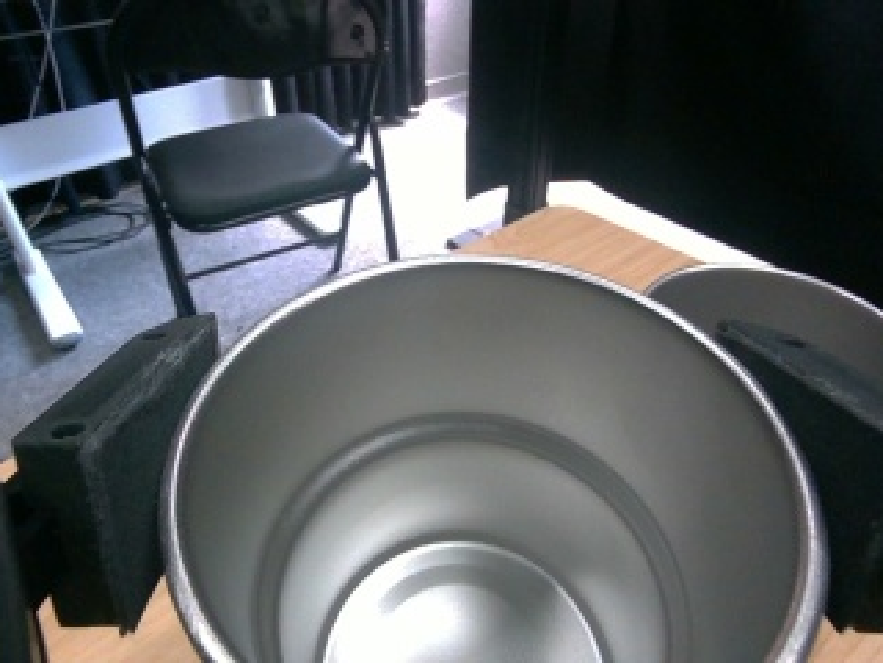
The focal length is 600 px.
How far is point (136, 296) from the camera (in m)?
1.536
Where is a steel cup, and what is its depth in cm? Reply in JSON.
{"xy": [484, 468], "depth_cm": 10.4}
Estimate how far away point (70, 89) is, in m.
1.655
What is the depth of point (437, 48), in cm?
244.9
